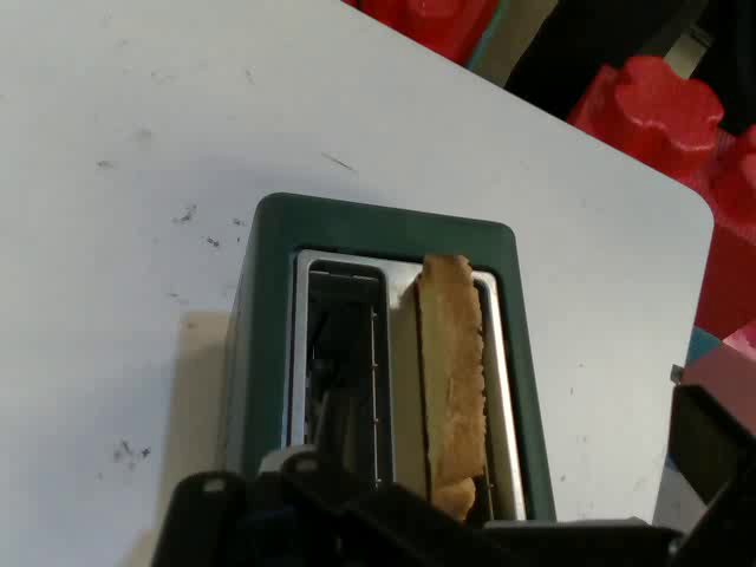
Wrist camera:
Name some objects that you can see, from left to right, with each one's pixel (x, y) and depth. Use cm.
1. green toaster: [324, 352]; 38.4 cm
2. bread slice: [449, 301]; 26.2 cm

